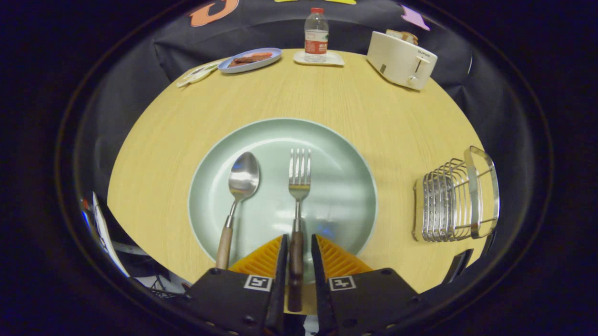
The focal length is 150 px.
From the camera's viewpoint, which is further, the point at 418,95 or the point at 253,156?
the point at 418,95

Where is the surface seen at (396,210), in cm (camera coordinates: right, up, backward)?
(11.7, -5.9, -15.1)

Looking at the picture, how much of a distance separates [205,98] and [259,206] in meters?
0.309

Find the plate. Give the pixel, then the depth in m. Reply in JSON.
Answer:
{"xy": [346, 153], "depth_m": 0.162}

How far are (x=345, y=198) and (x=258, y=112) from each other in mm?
196

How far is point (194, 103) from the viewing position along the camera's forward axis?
0.857 feet

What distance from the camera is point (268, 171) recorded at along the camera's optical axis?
6.83 inches

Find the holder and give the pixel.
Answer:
(458, 202)

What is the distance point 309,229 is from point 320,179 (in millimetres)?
63

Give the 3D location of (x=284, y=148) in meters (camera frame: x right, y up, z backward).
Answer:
(-0.018, 0.027, -0.184)

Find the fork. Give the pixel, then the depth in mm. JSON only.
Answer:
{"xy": [299, 187], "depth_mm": 161}

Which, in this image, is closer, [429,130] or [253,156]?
[253,156]

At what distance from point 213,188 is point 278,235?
3.85 inches

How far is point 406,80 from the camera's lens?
9.50 inches

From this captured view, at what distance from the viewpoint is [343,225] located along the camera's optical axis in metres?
0.140

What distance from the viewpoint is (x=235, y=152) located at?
17.8 cm

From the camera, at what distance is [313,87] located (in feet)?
0.862

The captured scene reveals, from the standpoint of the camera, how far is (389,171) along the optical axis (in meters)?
0.176

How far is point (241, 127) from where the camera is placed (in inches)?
6.77

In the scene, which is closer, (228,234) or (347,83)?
(228,234)
